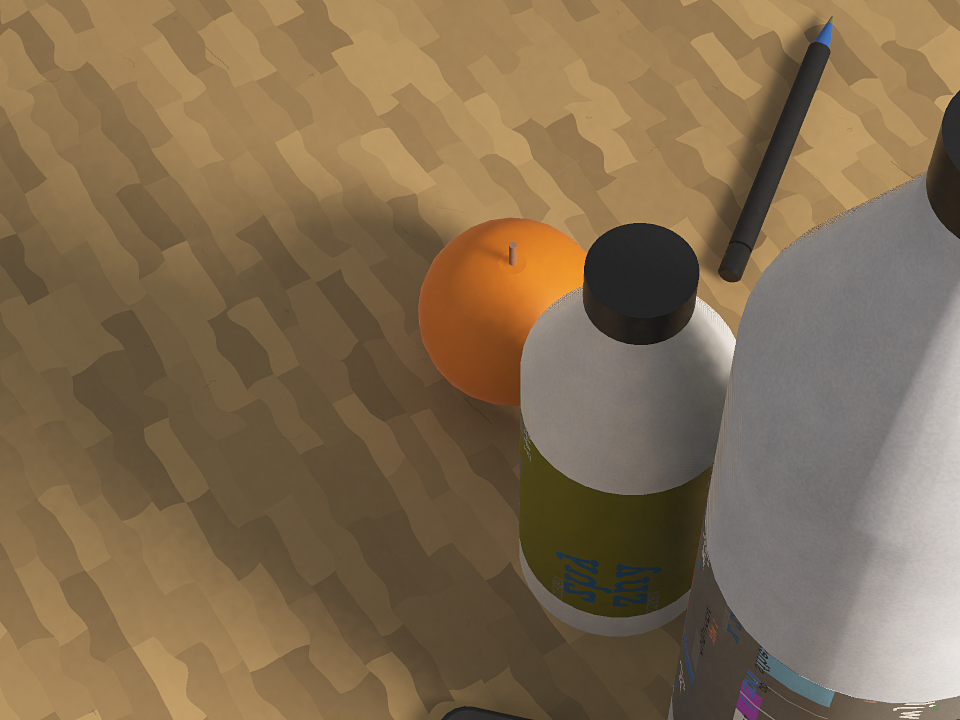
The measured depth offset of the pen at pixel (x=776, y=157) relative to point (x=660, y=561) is 5.2 inches.
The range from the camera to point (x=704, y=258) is 28.2 inches.
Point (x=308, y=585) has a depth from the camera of 25.6 inches.
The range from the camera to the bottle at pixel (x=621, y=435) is 21.2 inches.
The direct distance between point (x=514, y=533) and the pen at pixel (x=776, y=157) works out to 7.0 inches.
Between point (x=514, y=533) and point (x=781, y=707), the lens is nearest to point (x=781, y=707).
